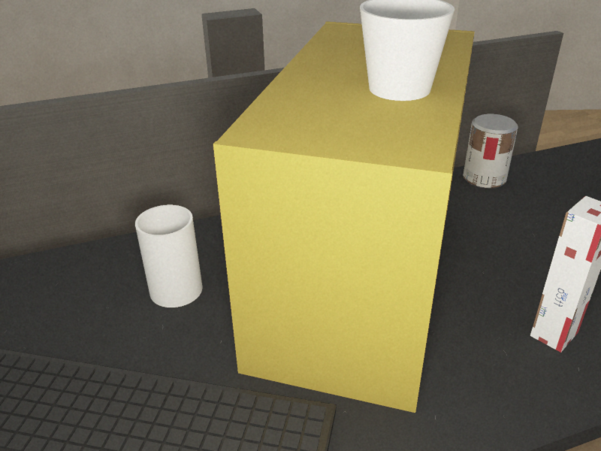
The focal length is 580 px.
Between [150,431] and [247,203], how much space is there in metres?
0.26

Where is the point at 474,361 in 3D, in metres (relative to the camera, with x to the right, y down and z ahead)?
(0.204, 0.160, 0.680)

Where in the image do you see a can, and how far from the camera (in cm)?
[490, 150], 95.9 cm

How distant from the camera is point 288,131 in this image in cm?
52.6

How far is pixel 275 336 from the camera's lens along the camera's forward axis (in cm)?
61.9

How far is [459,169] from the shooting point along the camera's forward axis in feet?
3.48

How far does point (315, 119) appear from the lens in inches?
21.55

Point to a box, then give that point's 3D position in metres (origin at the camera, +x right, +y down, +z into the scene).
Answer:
(570, 276), at (0.297, 0.056, 0.638)

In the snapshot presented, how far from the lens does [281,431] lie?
585 mm

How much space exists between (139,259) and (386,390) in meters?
0.42

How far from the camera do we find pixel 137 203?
44.02 inches

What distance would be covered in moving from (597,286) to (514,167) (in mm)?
334

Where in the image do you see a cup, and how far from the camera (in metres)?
[403, 45], 0.541 metres

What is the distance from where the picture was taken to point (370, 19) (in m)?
0.54

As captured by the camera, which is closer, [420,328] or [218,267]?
[420,328]

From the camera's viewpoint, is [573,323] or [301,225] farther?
[573,323]

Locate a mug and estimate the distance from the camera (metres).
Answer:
[170, 255], 0.718 metres

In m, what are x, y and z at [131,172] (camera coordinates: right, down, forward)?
(-0.314, -0.099, 1.080)

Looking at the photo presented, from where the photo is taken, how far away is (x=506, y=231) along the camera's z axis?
0.90 metres

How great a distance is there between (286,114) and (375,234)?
14.7cm

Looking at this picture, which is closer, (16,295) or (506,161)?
(16,295)
